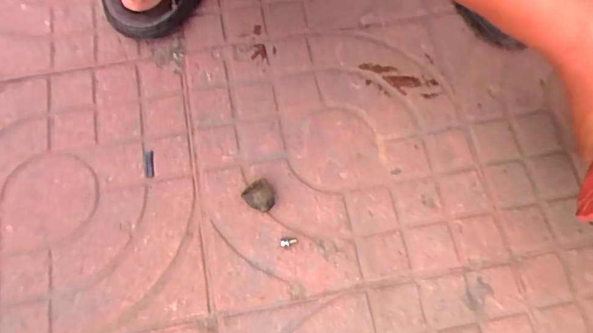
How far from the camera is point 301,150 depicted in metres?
0.513

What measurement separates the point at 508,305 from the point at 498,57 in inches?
11.11

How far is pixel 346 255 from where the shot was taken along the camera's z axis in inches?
18.57

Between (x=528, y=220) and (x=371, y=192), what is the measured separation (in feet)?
0.529

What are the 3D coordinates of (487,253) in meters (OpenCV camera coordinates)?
(0.191, 0.087, 0.473)

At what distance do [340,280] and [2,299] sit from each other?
0.327 meters

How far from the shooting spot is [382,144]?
1.693ft

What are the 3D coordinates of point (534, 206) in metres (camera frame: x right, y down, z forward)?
(0.245, 0.041, 0.490)

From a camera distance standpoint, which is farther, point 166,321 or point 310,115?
point 310,115

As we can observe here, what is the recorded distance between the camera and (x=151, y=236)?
0.480 m

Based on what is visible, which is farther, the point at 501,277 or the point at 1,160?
the point at 1,160

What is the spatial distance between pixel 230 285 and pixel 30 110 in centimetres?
30.9

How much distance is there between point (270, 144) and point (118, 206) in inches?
6.73

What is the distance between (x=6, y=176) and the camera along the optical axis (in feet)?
1.656

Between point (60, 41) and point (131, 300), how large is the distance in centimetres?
33.5

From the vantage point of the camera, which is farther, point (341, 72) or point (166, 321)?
point (341, 72)

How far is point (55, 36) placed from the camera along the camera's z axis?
0.584m

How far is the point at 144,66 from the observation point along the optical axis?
55.1cm

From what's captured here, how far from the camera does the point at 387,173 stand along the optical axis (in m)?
0.505

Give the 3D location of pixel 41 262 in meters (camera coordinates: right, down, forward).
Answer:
(-0.253, 0.095, 0.471)

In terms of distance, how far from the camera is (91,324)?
1.452 feet
